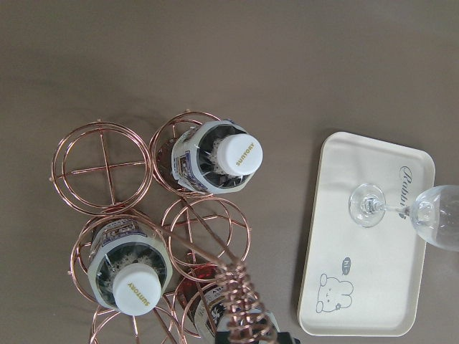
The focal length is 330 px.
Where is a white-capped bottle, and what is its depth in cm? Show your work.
Location: (217, 157)
Edges: (216, 120), (216, 193)
Apparent span = 193 - 120 = 73 px
Physical span ≈ 6.4 cm
Depth = focal length · physical span / apparent span = 330 · 6.4 / 73 = 28.9 cm
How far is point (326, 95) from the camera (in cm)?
51.0
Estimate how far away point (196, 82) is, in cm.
44.8
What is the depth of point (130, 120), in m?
0.422
